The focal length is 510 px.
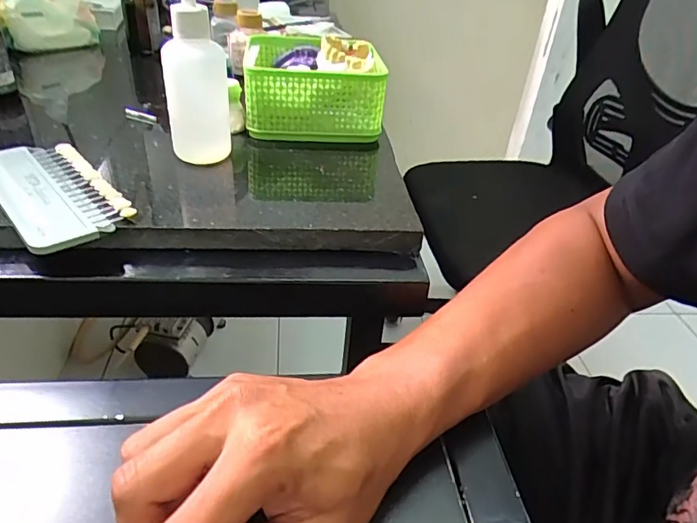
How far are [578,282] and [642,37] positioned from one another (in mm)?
1207

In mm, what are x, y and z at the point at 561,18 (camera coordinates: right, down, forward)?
(878, -1001, 2082)

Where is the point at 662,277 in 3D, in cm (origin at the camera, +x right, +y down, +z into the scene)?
(20.1, 1.0, 32.4)

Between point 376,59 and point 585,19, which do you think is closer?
point 376,59

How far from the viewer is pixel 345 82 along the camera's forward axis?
0.453m

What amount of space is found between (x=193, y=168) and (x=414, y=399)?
0.264 meters

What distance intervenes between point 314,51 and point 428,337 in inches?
14.37

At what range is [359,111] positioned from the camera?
0.473m

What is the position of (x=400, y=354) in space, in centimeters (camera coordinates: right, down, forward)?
(3.1, 5.5, 30.0)

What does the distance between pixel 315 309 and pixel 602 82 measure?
3.948 feet

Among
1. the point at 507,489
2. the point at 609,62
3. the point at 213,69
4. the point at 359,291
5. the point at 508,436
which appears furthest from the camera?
the point at 609,62

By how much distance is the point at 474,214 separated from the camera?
1330 mm

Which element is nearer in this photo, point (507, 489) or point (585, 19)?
point (507, 489)

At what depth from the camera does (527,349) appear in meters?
0.315

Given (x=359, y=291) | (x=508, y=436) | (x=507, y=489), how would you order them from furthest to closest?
(x=508, y=436) → (x=359, y=291) → (x=507, y=489)

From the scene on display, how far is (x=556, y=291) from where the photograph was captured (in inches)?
13.28

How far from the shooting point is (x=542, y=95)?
2.191 metres

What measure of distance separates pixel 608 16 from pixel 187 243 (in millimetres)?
1341

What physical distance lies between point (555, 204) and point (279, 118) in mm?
1190

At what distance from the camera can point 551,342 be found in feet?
1.090

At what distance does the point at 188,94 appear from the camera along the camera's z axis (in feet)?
1.276

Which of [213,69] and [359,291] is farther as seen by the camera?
[213,69]

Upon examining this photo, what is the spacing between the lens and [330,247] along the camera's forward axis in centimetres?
36.6
